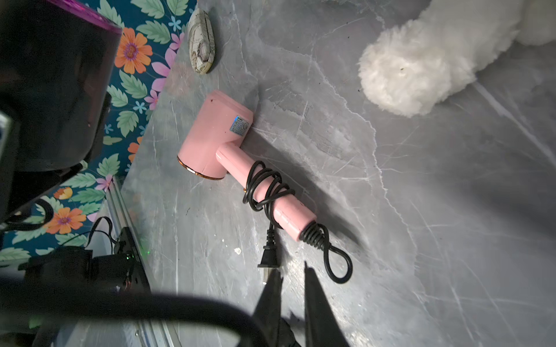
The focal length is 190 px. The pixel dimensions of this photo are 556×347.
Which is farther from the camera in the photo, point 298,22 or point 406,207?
point 298,22

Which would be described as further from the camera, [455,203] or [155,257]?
[155,257]

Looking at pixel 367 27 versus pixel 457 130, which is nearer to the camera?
pixel 457 130

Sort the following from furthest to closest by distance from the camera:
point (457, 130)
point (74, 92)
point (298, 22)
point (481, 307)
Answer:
point (298, 22), point (457, 130), point (481, 307), point (74, 92)

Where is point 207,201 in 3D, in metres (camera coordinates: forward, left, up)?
(0.355, 0.145, -0.055)

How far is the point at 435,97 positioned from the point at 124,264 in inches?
23.62

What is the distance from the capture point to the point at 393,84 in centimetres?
14.3

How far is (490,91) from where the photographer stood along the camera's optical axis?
0.558 feet

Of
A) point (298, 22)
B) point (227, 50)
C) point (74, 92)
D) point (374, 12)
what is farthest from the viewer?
point (227, 50)

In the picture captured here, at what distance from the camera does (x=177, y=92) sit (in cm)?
50.0

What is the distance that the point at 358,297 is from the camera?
196mm

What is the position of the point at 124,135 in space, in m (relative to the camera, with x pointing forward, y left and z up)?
(0.608, 0.509, 0.097)

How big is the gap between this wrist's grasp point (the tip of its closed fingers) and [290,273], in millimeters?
162

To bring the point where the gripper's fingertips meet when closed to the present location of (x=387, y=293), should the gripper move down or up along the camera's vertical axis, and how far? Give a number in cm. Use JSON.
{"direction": "down", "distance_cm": 5.9}

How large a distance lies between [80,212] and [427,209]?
0.92 meters

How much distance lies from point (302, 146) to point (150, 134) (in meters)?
0.49

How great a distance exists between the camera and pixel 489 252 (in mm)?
153

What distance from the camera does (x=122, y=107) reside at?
1.881 feet

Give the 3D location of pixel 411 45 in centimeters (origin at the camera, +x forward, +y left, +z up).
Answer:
(13.4, -8.5, 7.9)

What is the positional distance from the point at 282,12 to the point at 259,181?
11.39 inches

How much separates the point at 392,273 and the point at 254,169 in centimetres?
17.8

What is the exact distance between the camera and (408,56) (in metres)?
0.13

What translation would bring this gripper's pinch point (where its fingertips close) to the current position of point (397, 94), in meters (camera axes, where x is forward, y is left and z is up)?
(0.049, -0.081, 0.102)

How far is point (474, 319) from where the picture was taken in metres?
0.15

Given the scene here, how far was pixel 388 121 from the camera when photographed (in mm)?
211

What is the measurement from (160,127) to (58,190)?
0.37 metres

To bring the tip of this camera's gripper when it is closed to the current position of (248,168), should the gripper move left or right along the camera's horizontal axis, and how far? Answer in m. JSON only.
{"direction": "left", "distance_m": 0.049}
